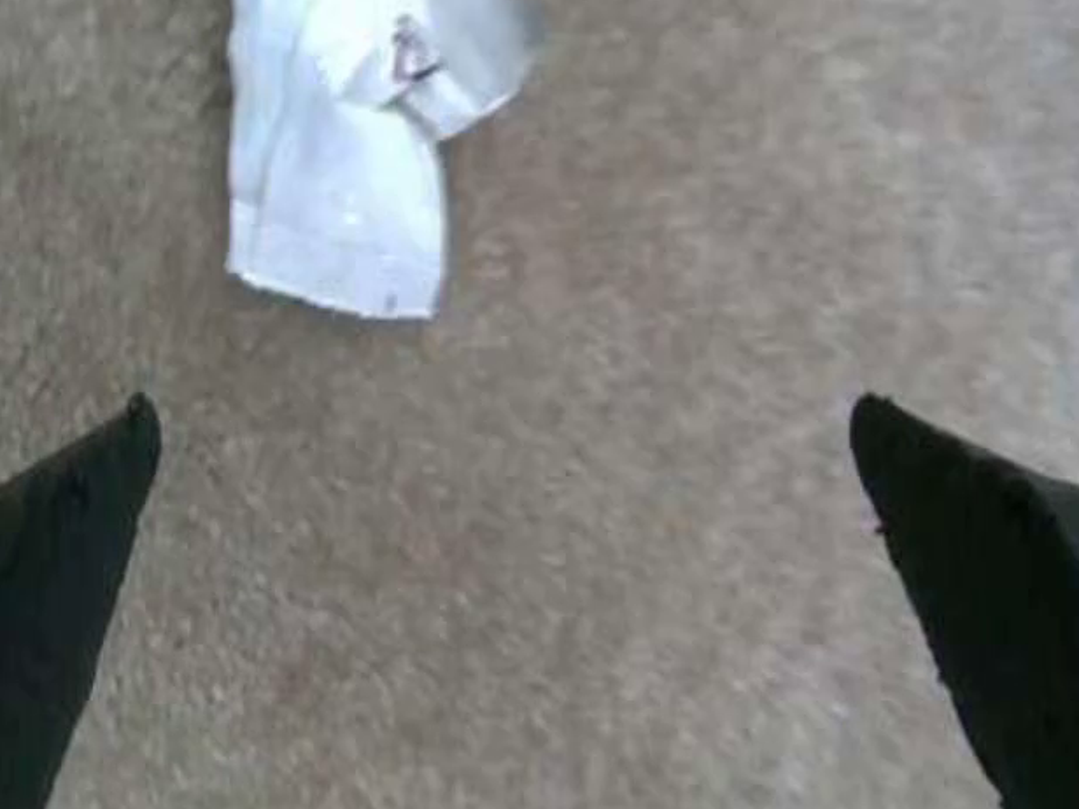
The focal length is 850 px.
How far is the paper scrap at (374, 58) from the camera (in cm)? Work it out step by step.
Real size ≈ 6.3 cm
Edge pixels: (229, 66), (528, 50)
Size in pixels = √((528 - 229)² + (66 - 50)²) = 299 px
Depth = focal length × real size / size in pixels = 850 × 6.3 / 299 = 17.9 cm
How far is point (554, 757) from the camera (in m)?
0.214
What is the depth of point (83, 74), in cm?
18.0
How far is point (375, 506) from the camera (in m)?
0.198
